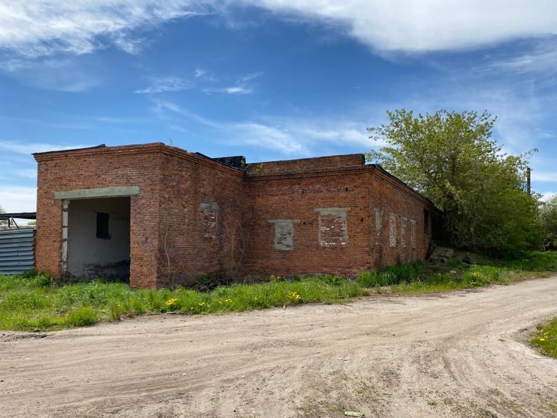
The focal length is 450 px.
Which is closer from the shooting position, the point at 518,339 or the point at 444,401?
the point at 444,401

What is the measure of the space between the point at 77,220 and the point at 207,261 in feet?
16.9

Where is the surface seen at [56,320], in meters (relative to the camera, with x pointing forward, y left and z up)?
(9.04, 4.46, -2.24)

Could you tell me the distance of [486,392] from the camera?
5136mm

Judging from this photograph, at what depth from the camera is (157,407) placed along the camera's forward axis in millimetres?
4714

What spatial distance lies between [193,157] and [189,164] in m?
0.25

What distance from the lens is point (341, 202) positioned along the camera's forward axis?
53.0ft

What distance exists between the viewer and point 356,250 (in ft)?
51.7

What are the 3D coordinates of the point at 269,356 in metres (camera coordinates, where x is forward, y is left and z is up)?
(6.57, 0.13, -2.17)

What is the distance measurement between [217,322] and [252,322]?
0.73 metres

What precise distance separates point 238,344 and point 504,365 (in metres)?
3.97

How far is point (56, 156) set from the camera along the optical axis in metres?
15.1

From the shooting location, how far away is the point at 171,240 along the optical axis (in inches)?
552

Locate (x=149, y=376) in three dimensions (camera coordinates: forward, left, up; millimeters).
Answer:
(5682, 1631, -2118)

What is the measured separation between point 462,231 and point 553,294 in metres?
12.0

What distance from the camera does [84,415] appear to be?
14.8 feet

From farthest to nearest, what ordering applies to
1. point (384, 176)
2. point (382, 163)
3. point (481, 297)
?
point (382, 163), point (384, 176), point (481, 297)

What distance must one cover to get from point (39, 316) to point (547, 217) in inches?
1746

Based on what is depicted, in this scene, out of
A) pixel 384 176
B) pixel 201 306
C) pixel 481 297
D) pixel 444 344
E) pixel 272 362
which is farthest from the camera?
pixel 384 176

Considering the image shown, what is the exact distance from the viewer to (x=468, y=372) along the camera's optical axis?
5.87m

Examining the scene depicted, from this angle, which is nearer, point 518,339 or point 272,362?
point 272,362

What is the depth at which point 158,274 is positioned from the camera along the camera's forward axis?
13465mm

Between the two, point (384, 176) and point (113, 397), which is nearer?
point (113, 397)
